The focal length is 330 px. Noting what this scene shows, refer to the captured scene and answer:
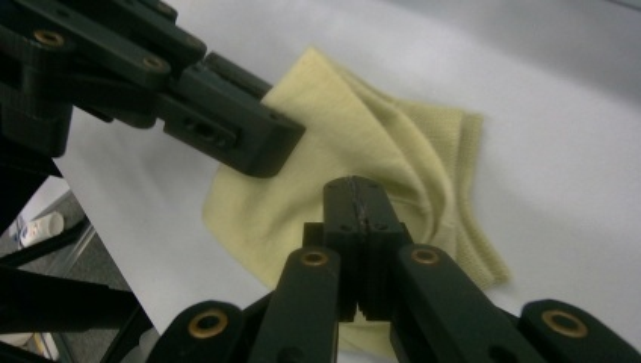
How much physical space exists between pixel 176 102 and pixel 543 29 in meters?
0.137

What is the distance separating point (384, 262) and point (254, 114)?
0.058 meters

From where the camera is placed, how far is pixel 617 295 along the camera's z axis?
98mm

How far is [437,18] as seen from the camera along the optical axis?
5.71 inches

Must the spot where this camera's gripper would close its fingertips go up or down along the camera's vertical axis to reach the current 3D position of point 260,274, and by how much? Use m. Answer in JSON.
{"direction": "down", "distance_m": 0.032}

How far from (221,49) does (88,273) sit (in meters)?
1.270

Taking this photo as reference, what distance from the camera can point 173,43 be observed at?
0.378ft

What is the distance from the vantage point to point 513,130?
0.122m

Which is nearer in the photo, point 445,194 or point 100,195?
point 445,194

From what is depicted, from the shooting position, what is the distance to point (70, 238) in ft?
3.861

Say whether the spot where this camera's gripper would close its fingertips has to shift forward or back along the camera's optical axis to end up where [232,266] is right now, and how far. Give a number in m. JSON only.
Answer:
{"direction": "forward", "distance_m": 0.042}

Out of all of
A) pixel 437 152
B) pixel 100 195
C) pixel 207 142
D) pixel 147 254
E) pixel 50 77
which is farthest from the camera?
pixel 100 195

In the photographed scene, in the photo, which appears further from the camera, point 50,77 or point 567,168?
point 567,168

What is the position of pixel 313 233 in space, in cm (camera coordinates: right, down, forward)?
(-0.2, 1.3, 8.1)

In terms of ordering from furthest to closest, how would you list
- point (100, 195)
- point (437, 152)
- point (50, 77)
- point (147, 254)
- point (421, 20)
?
point (100, 195) > point (147, 254) > point (421, 20) > point (437, 152) > point (50, 77)

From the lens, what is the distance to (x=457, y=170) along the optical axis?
0.125 metres

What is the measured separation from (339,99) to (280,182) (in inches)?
1.38

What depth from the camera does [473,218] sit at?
11.8cm

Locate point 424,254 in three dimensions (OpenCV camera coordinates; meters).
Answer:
(0.022, 0.015, 0.068)

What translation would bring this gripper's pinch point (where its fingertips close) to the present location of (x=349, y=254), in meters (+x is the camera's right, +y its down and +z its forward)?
(-0.002, 0.010, -0.039)

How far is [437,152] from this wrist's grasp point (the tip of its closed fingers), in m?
0.041

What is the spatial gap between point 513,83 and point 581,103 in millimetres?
23

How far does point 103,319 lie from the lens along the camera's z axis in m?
0.394

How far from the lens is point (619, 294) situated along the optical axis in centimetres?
9.8

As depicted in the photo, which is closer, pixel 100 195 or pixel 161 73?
pixel 161 73

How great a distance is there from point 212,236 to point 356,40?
119mm

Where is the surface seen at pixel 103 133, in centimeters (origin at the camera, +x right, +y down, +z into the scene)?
(-14.5, -3.2, 21.9)
